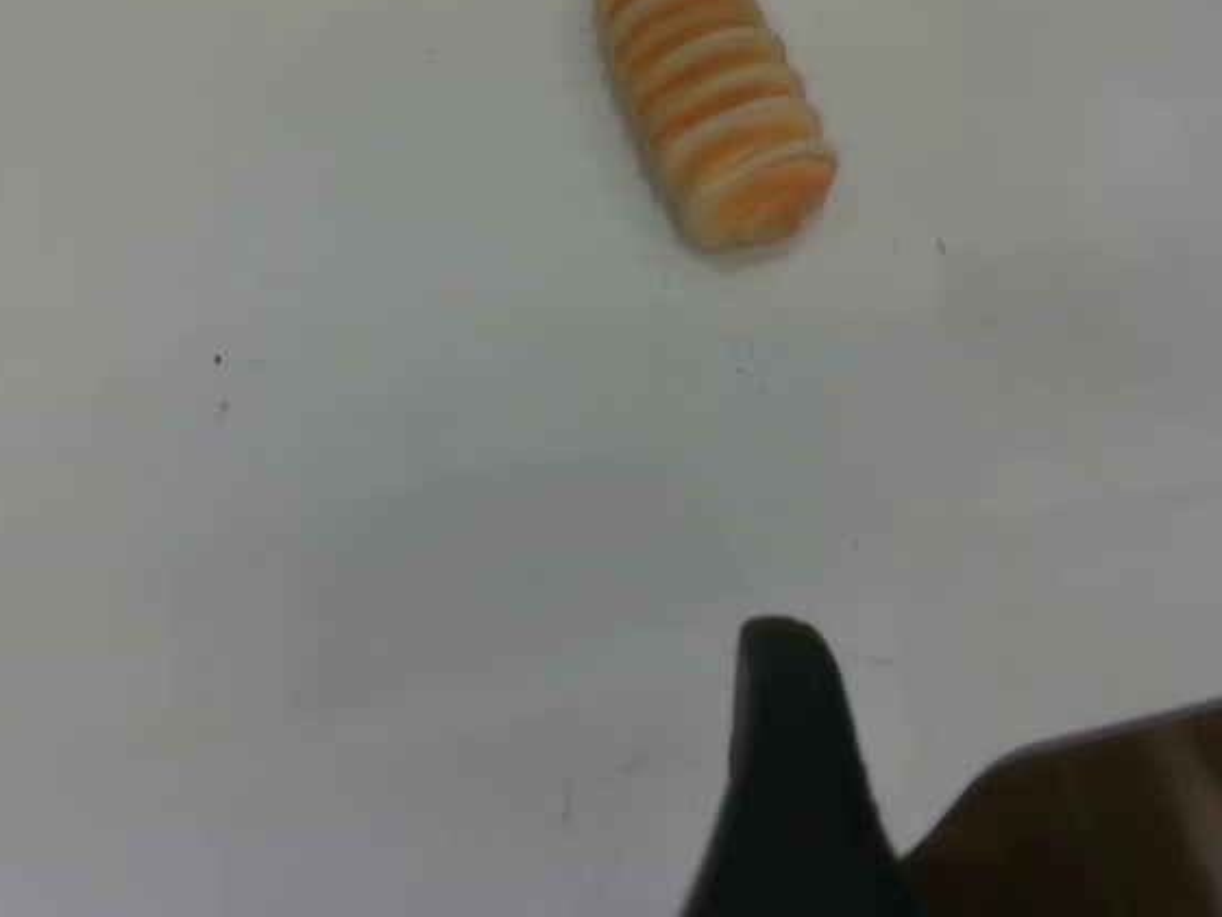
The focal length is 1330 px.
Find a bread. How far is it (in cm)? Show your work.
Location: (711, 83)
Opposite edges: (629, 129), (785, 51)
Size in pixels = sqrt((785 - 629)**2 + (129 - 51)**2) = 174 px
True size ~ 6.5 cm
Depth = focal length * true size / size in pixels = 1330 * 6.5 / 174 = 49.7 cm
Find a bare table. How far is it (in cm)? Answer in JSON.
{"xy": [284, 526], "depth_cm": 46.4}
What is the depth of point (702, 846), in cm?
8.9
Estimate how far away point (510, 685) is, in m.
0.43
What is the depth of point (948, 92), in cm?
53.2
